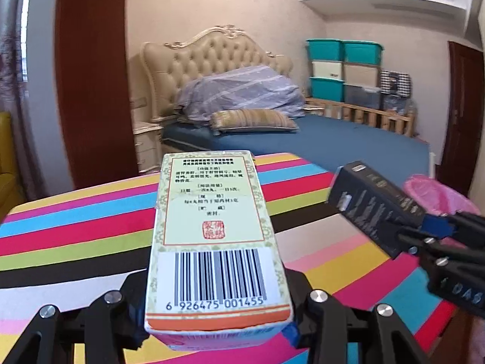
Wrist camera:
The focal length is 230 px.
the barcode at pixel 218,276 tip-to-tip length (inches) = 1.2
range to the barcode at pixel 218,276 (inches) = 3.1
